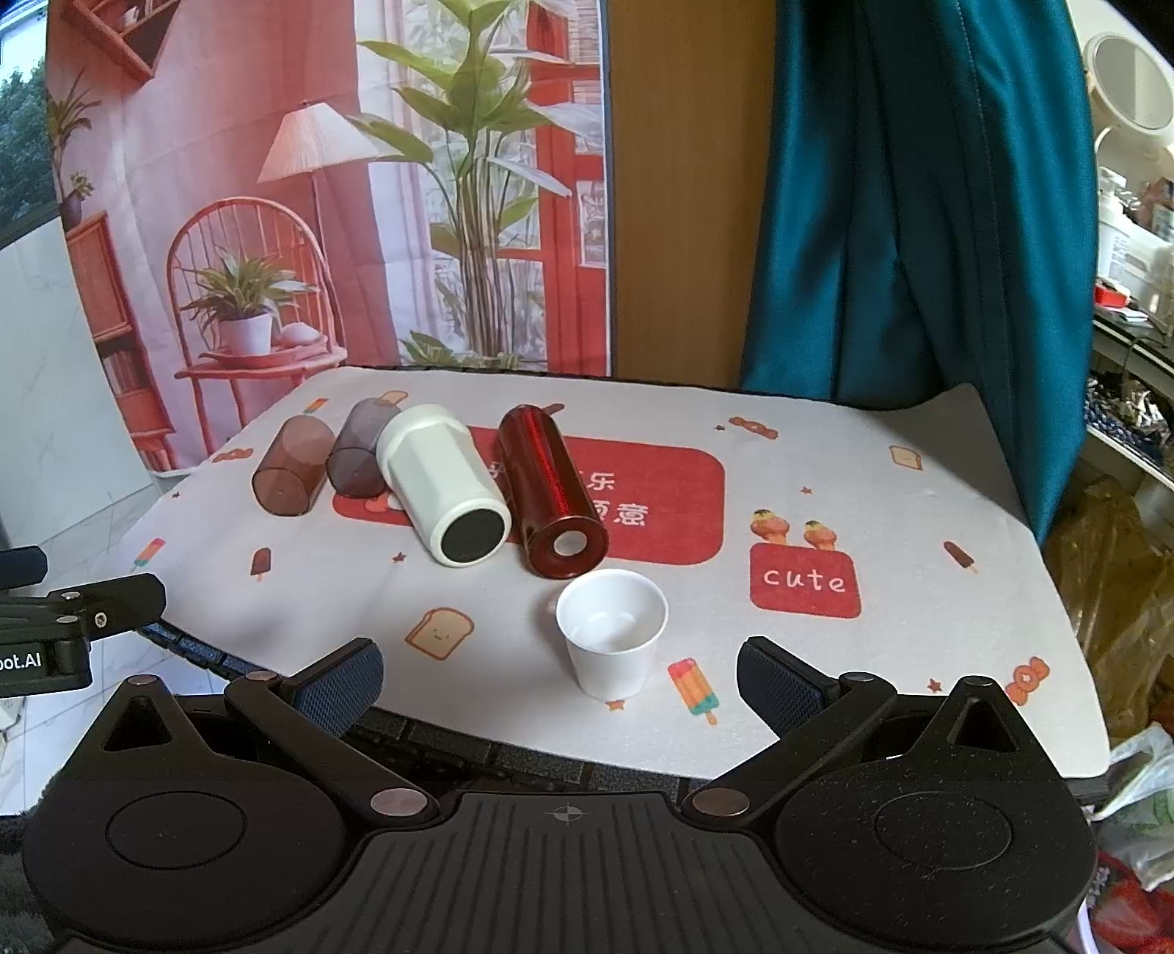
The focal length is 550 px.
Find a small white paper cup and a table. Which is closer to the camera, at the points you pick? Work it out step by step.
Small white paper cup: at (613, 632), depth ~ 35.3 cm
Table: at (954, 514), depth ~ 46.3 cm
Depths: 35.3 < 46.3
Answer: small white paper cup
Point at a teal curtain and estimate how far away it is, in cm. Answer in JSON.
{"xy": [918, 191], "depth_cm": 37.9}
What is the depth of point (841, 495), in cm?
49.7
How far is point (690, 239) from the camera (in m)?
0.67
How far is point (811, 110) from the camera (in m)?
0.42
